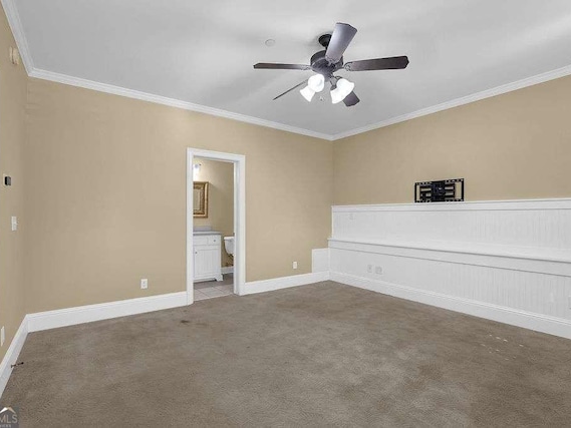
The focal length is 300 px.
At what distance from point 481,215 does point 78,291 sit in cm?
499

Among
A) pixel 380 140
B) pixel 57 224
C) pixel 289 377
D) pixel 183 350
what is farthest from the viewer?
pixel 380 140

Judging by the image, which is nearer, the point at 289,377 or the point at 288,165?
the point at 289,377

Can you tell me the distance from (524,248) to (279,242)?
329 cm

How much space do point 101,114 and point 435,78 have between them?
3947 millimetres

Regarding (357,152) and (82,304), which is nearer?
(82,304)

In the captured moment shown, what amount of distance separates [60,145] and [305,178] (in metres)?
3.69

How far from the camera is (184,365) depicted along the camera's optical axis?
2528 mm

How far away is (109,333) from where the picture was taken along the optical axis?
317 cm

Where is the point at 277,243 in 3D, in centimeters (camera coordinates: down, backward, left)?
(50, -520, 14)

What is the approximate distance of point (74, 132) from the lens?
11.2 feet

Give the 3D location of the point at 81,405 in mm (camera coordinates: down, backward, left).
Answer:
(1266, -1967, 1348)

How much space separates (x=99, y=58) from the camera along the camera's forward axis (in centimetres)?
299

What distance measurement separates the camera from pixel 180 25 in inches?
98.7

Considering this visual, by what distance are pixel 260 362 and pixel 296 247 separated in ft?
9.65

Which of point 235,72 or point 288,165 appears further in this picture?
point 288,165

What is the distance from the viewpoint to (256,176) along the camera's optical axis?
196 inches

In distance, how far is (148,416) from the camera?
188 centimetres

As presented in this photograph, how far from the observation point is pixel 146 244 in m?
3.90

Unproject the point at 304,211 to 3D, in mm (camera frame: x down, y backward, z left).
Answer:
(-38, -5580, -342)

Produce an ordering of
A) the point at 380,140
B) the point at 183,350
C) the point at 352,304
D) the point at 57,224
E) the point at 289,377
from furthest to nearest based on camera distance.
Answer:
the point at 380,140
the point at 352,304
the point at 57,224
the point at 183,350
the point at 289,377

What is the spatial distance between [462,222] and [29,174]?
5.22 meters

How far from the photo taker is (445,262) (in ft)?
13.7
